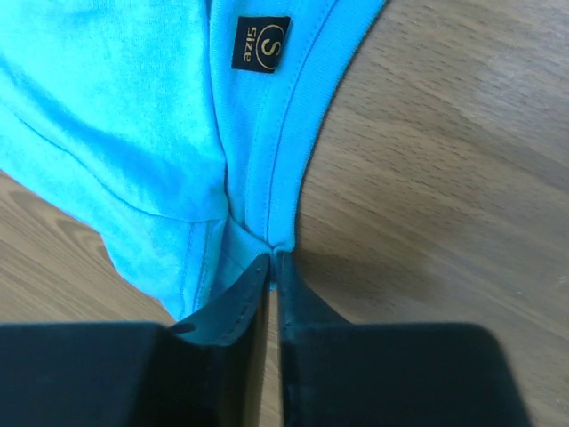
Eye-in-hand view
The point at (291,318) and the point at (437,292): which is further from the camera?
the point at (437,292)
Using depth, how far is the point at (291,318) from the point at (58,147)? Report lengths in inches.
around 5.3 in
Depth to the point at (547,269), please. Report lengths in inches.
around 4.6 in
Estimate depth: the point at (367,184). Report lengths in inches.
around 4.9 in
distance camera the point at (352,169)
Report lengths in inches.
around 4.9 in
